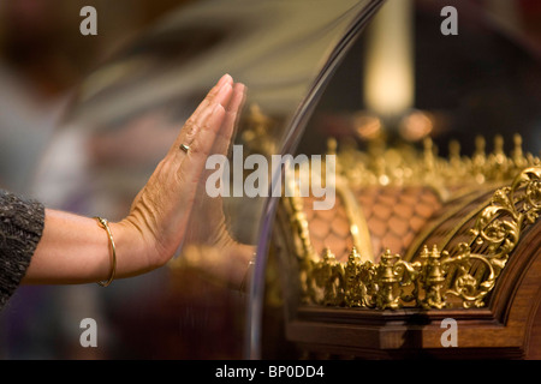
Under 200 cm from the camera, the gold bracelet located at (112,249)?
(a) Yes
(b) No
a
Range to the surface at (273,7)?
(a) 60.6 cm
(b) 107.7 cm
b
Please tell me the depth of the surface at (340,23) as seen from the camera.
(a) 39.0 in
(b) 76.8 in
a
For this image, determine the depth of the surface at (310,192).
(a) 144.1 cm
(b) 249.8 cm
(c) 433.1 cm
a
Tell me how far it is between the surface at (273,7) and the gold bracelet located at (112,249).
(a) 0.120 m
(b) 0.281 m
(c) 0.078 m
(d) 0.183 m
b
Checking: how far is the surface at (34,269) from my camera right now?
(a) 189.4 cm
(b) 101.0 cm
b
